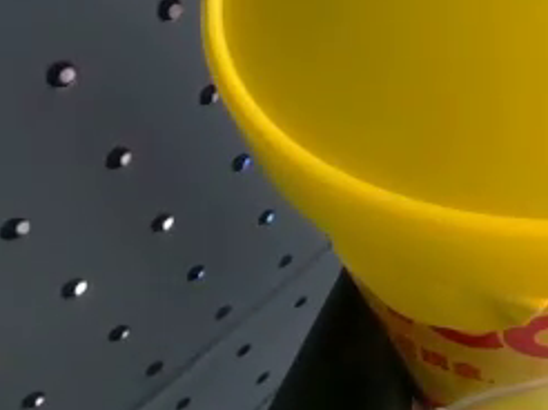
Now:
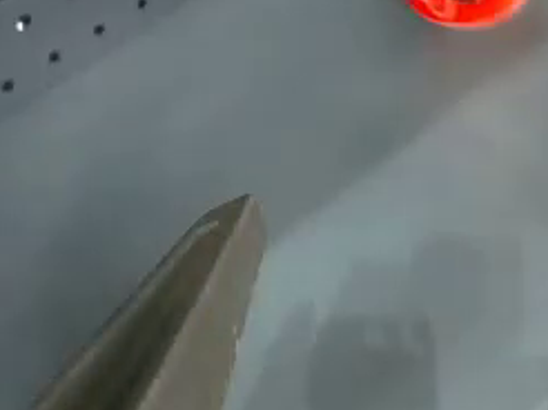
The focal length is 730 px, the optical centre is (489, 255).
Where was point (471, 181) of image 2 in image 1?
out of view
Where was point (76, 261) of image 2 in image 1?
out of view
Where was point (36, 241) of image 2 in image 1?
out of view
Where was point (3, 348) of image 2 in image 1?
out of view
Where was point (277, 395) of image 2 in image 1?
out of view
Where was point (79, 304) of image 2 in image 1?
out of view
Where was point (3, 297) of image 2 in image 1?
out of view
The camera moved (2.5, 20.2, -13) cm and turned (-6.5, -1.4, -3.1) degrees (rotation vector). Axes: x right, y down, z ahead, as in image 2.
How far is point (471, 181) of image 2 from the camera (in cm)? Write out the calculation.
Match in image 1: out of view, so can't triangulate
Depth by eye ≈ 33.6 cm
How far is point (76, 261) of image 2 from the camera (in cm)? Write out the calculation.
Match in image 1: out of view, so can't triangulate
Depth by eye ≈ 32.2 cm
